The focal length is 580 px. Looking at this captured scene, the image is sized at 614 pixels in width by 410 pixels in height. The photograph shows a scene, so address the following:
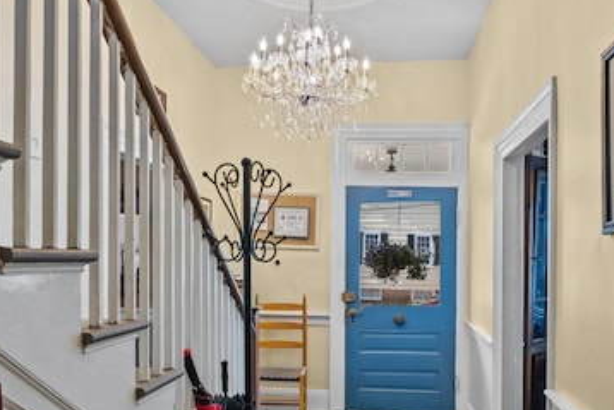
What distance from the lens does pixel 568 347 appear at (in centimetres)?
203

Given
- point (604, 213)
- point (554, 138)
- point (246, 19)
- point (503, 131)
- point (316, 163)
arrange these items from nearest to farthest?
point (604, 213), point (554, 138), point (503, 131), point (246, 19), point (316, 163)

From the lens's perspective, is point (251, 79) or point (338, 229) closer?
point (251, 79)

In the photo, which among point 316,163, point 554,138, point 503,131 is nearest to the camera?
point 554,138

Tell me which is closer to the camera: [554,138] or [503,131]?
[554,138]

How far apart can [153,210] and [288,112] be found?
204 cm

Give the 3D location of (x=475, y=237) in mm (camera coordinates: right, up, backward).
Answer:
(1302, -254, -4369)

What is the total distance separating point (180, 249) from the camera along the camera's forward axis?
1993 millimetres

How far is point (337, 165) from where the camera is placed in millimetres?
4905

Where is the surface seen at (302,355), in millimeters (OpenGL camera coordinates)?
(-33, -1261, -4719)

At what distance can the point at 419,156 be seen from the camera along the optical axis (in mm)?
4886

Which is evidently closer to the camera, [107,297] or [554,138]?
[107,297]

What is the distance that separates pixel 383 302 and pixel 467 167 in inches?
52.1

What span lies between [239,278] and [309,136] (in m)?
1.30

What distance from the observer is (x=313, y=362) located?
487cm

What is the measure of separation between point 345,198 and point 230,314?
2.52 metres

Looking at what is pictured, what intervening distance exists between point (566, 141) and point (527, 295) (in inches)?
64.9

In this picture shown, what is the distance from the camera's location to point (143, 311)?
1760mm

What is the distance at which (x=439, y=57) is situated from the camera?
4825 mm

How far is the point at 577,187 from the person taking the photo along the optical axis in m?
2.04

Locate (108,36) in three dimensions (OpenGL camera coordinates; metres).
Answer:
(-0.54, 0.45, -1.67)

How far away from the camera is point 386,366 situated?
187 inches

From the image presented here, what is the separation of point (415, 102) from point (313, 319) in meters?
2.03
